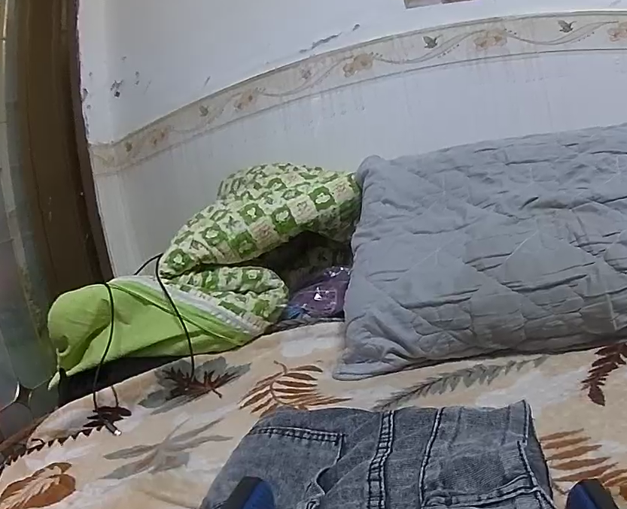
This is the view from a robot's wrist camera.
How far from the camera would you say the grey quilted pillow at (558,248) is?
49.9 centimetres
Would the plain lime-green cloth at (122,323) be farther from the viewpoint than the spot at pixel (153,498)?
yes
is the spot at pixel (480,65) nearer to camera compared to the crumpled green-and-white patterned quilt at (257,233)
no
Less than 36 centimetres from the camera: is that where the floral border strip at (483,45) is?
no
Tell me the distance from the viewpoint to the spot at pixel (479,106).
92.9 centimetres
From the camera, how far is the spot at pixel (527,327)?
50.1 centimetres
